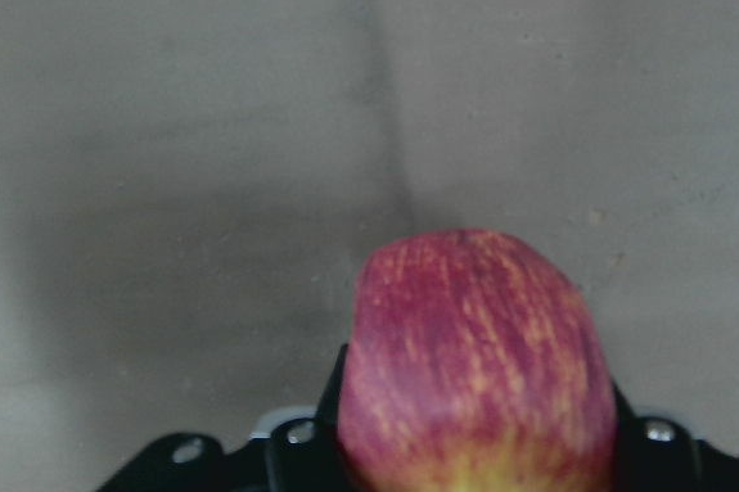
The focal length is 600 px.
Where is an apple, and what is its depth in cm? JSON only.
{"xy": [476, 388], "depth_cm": 10.5}
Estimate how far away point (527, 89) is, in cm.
15.2
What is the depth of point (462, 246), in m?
0.131
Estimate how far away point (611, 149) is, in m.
0.156
